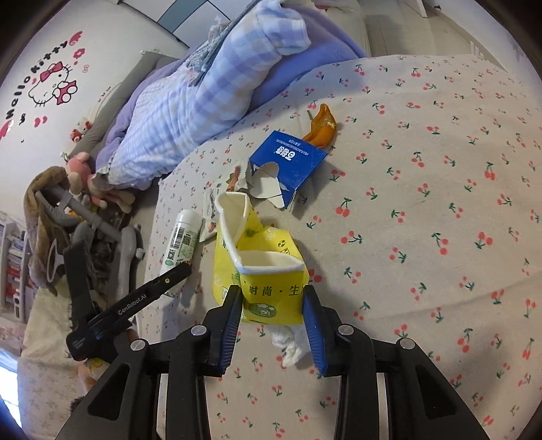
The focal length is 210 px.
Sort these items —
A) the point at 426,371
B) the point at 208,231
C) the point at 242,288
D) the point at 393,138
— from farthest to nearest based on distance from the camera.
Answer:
1. the point at 208,231
2. the point at 393,138
3. the point at 242,288
4. the point at 426,371

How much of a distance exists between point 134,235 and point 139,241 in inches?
3.22

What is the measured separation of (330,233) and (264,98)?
0.829 feet

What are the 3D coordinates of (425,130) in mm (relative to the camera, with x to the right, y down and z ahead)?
(148, -105, 143)

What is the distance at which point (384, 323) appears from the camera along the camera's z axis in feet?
0.41

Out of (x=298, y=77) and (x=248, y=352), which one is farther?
(x=298, y=77)

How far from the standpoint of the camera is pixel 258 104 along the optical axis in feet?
0.95

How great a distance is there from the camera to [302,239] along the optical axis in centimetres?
18.6

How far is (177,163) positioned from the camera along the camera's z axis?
553 millimetres

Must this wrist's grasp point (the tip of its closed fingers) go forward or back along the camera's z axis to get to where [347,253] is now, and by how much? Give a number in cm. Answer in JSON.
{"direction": "forward", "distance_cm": 3.0}

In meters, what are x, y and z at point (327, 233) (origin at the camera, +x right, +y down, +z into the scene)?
(0.047, -0.005, 0.174)

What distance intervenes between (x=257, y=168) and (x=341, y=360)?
0.669ft

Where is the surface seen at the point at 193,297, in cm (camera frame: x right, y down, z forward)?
(-10.1, 7.4, 24.6)

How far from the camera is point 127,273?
105.2 centimetres

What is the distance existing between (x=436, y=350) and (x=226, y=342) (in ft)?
0.46

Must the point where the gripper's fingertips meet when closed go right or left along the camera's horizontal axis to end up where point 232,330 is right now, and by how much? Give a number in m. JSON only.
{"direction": "left", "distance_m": 0.019}

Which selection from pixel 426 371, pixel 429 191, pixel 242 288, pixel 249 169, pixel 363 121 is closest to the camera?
pixel 426 371

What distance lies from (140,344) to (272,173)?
20.1cm

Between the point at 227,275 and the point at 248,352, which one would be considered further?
the point at 248,352

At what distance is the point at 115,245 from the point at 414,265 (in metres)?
1.91

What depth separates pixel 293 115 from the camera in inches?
9.48

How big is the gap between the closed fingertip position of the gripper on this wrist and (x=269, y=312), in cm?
1.6

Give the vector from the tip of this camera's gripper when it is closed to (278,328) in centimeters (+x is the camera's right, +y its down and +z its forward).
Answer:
(0.3, 3.4, 2.4)

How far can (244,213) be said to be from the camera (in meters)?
0.14

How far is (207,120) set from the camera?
298 mm

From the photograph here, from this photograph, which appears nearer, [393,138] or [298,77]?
[393,138]

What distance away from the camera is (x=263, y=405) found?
0.492 ft
